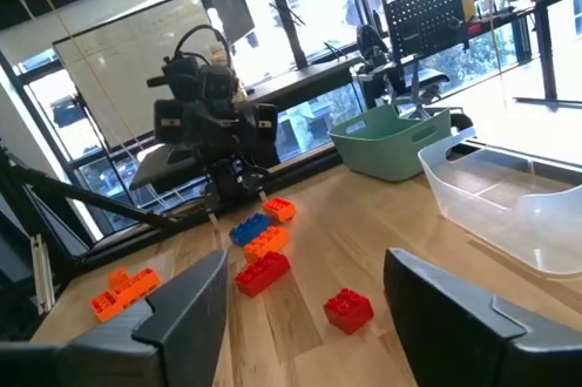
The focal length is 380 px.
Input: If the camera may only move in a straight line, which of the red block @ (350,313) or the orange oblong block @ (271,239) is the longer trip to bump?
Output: the orange oblong block
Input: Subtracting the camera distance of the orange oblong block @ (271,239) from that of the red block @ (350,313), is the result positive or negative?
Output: negative
